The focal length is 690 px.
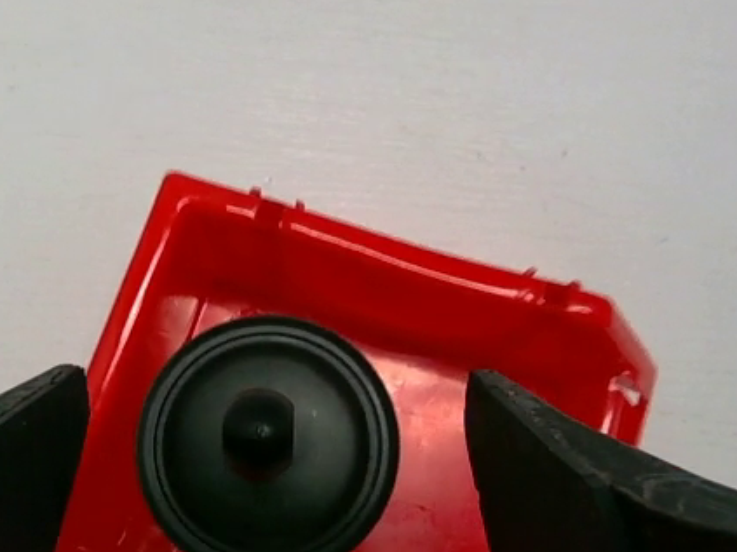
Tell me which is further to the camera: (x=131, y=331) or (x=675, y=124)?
(x=675, y=124)

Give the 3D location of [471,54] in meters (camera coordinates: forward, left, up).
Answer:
(0.316, -0.045, 0.099)

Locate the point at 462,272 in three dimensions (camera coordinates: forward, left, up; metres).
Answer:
(0.206, -0.027, 0.001)

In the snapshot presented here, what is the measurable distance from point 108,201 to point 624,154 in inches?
8.78

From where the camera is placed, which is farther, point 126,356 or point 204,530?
point 126,356

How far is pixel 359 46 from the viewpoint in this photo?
311 mm

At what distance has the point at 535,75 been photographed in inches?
12.50

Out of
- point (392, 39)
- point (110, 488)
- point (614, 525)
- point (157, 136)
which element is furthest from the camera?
point (392, 39)

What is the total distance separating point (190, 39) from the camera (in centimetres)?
30.3

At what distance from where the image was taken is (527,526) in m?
0.109

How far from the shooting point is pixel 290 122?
29.8cm

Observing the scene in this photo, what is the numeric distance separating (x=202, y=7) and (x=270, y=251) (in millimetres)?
152

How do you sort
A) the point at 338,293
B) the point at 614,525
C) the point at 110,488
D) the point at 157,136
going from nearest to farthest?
1. the point at 614,525
2. the point at 110,488
3. the point at 338,293
4. the point at 157,136

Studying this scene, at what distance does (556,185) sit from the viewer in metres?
0.304

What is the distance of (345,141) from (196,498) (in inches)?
7.39

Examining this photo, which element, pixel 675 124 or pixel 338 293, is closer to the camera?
pixel 338 293

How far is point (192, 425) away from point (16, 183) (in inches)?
7.20

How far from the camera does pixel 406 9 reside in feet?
1.046

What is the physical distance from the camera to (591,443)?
10.2cm

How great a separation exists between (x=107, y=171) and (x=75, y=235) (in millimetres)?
31

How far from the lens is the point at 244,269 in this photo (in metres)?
0.236

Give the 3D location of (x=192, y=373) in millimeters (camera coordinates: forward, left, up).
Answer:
(153, 40, -22)

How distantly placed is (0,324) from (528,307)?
20.2 cm
